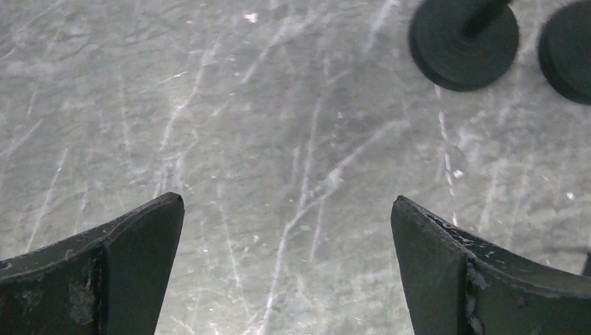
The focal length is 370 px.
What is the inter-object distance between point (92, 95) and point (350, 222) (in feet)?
0.936

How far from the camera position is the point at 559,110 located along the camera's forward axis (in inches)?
14.31

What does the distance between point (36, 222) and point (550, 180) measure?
1.645 feet

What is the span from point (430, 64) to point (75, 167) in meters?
0.360

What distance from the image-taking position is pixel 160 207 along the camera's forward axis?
12.7cm

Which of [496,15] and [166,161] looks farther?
[166,161]

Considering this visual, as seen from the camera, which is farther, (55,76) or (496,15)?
(55,76)

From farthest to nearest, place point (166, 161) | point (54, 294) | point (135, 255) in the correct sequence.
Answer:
point (166, 161), point (135, 255), point (54, 294)

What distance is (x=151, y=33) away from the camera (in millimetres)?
375

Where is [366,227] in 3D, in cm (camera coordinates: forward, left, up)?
(35.5, -6.8, -5.7)

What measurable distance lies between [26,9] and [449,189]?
1.531 feet

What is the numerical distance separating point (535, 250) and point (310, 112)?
255 millimetres

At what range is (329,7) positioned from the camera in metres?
0.376

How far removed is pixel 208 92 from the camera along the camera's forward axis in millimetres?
369

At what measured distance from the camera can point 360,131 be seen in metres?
0.364

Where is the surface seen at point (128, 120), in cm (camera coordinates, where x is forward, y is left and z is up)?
(36.7, 16.6, 4.7)

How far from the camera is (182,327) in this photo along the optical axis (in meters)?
0.348

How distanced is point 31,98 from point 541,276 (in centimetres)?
44.2

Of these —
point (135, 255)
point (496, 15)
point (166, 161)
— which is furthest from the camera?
point (166, 161)

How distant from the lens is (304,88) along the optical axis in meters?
0.368

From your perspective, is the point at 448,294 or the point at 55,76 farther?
the point at 55,76

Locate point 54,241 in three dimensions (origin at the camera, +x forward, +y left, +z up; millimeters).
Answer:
(357, 231, -71)

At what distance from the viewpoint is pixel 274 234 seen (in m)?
0.355
